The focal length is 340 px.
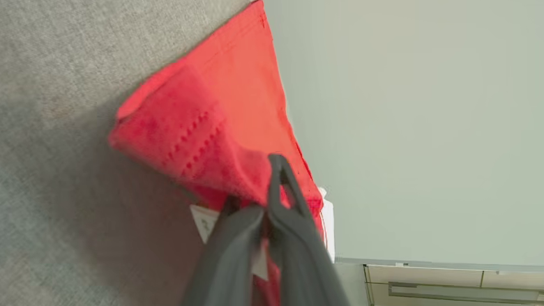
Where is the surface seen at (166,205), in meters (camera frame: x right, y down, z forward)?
(-0.053, 0.027, 0.171)

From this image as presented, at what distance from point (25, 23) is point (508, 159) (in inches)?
32.17

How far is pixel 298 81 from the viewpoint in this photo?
730mm

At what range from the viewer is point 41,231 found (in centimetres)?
11.1

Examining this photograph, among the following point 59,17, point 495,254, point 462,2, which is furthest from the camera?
point 495,254

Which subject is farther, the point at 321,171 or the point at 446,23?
the point at 321,171

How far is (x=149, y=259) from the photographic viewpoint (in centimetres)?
15.8

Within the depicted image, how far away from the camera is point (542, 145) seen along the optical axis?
668 mm

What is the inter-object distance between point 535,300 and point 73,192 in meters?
4.571

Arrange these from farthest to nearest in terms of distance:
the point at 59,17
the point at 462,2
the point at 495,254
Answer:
the point at 495,254 > the point at 462,2 > the point at 59,17

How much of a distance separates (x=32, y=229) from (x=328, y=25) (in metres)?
0.637

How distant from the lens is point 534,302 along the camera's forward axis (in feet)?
11.476

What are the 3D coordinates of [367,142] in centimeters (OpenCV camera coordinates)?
(21.0, -2.2, 76.3)

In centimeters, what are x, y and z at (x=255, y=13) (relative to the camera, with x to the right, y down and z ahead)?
(-1.2, -10.9, 26.4)

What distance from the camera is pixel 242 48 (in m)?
0.235

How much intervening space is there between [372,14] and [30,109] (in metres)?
0.630

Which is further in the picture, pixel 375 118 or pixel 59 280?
pixel 375 118

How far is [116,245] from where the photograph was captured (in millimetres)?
141

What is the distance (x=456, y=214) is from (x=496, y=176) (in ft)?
0.409

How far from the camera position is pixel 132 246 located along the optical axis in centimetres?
14.8

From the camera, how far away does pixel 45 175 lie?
111 mm

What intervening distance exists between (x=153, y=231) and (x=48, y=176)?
6.1 centimetres

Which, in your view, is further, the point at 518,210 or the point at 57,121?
the point at 518,210
